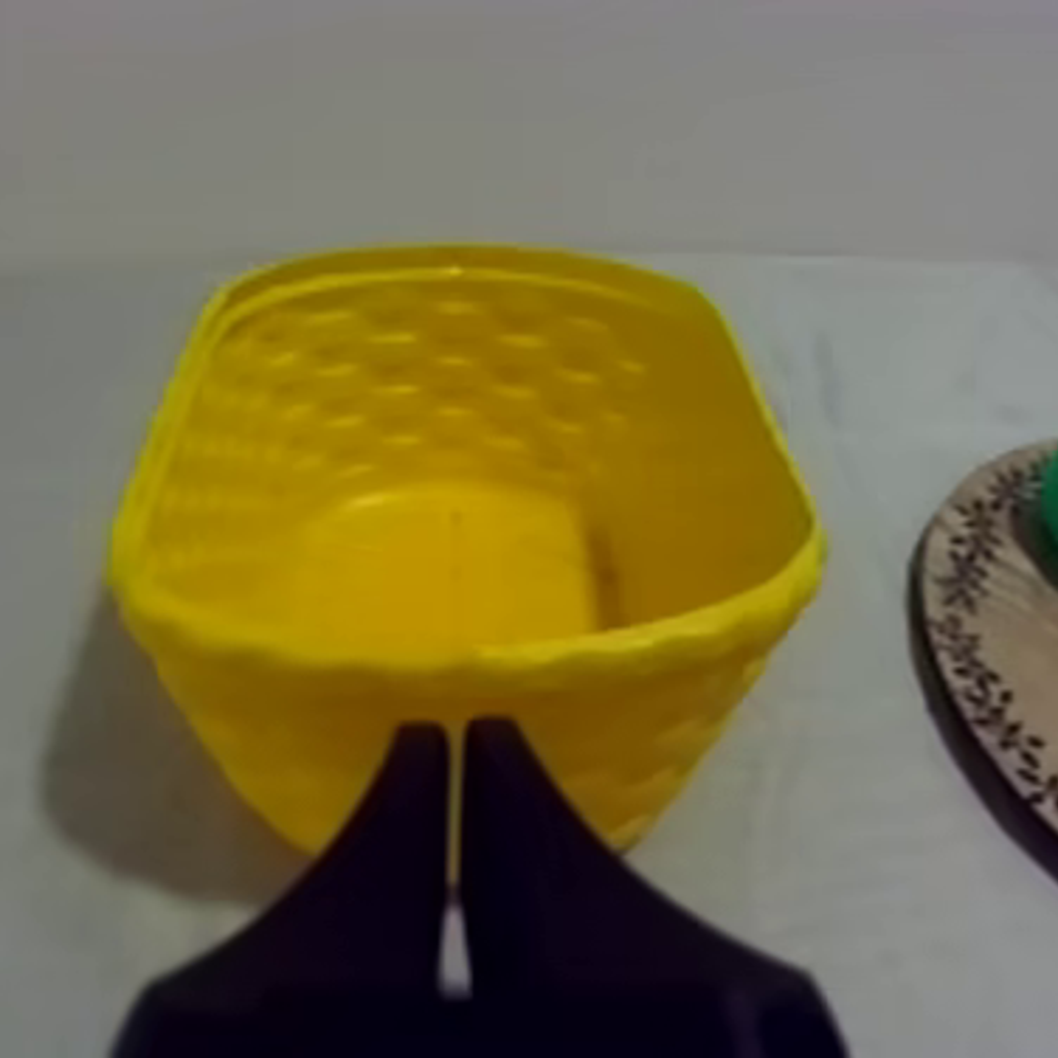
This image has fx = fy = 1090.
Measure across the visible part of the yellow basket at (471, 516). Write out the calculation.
True span ≈ 18.5 cm
Opposite edges: (110, 550), (822, 544)
Span in the image = √((822 − 110)² + (550 − 544)²) = 712 px
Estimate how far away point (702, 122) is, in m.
0.636
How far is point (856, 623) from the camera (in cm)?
41.1
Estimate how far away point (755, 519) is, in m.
0.318
